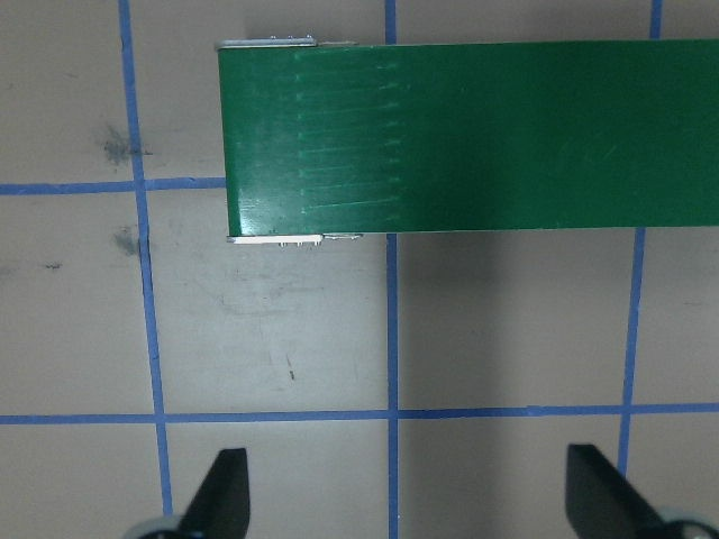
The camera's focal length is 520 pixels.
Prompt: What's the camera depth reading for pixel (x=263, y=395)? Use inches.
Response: 21.0 inches

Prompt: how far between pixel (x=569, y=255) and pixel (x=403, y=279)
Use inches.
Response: 6.4 inches

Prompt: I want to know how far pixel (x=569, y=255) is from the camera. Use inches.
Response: 20.1 inches

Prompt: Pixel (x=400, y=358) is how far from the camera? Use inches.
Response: 20.8 inches

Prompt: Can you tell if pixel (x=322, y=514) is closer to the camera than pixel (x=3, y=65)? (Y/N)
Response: N

